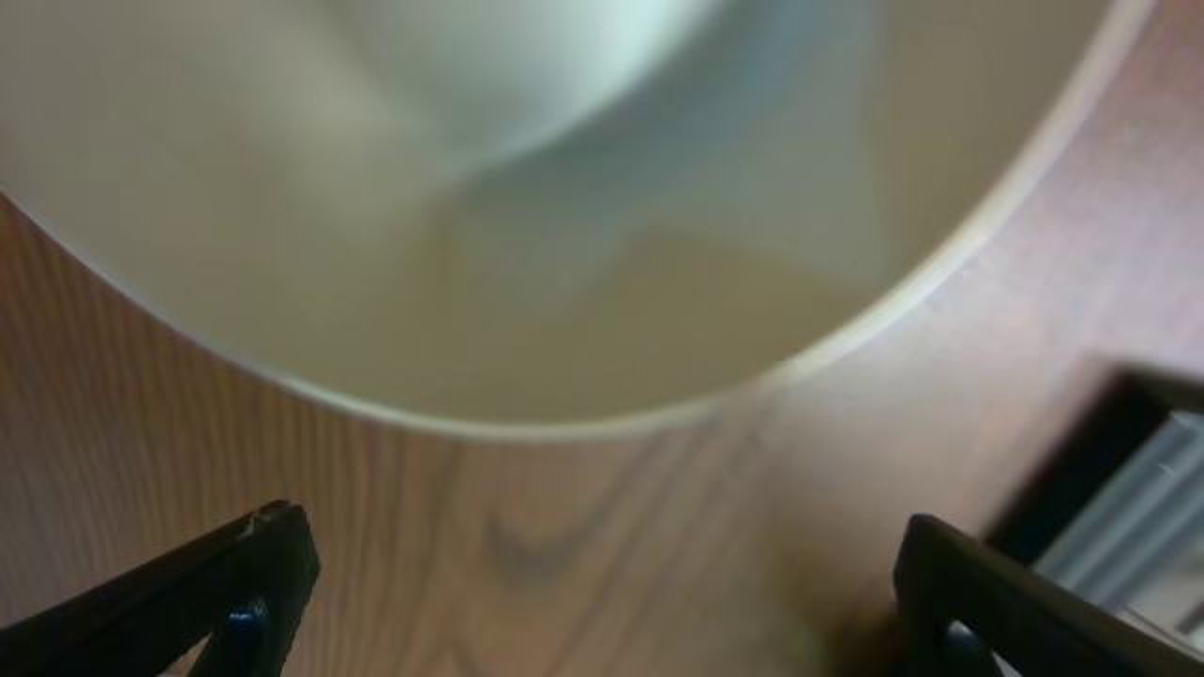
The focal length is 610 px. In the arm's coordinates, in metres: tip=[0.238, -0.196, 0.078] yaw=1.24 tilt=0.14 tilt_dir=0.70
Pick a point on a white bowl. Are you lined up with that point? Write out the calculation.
White bowl: pixel (523, 217)
Where the gripper would land: (580, 451)
Gap right in the picture ≈ -0.008 m
Gap up in the picture ≈ 0.028 m
Picture right, in the arm's axes = (cos(yaw), sin(yaw)) = (cos(1.24), sin(1.24)) = (0.325, 0.946)
Picture up, in the arm's axes = (-sin(yaw), cos(yaw)) = (-0.946, 0.325)
Move = gap right · picture right + gap up · picture up = -0.008 · (0.325, 0.946) + 0.028 · (-0.946, 0.325) = (-0.029, 0.002) m
New position = tip + move = (0.238, -0.196) + (-0.029, 0.002) = (0.209, -0.194) m
Distance to move = √((-0.029)² + 0.002²) = 0.029 m
Lined up (within 0.02 m)? 0.029 ≥ 0.02, so no
